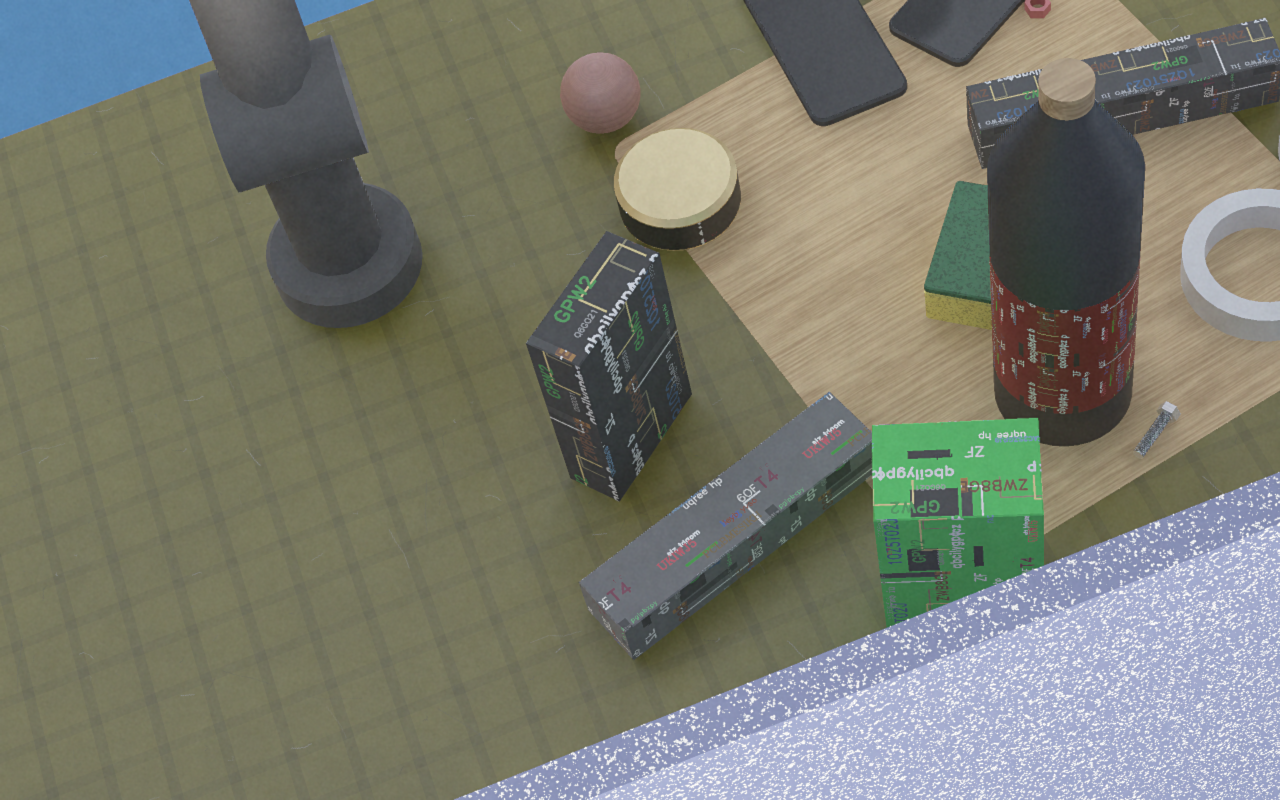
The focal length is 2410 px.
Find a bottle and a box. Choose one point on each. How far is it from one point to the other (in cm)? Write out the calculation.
Bottle: at (1065, 260), depth ~ 135.4 cm
Box: at (954, 509), depth ~ 132.9 cm
Difference across the image ~ 15.4 cm
Depth difference = 135.4 - 132.9 = 2.5 cm
Straight-line distance = sqrt(difference across the image**2 + depth difference**2) = sqrt(15.4**2 + 2.5**2) = 15.6 cm
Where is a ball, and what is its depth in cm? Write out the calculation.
Position in the image: (600, 93)
Edge pixels: (572, 64), (628, 121)
Size in pixels = sqrt((628 - 572)**2 + (121 - 64)**2) = 80 px
Physical size ~ 5.6 cm
Depth = focal length * physical size / size in pixels = 2410 * 5.6 / 80 = 168.7 cm
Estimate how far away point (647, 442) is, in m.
1.552
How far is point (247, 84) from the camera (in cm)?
148.7
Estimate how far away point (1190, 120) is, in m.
1.644
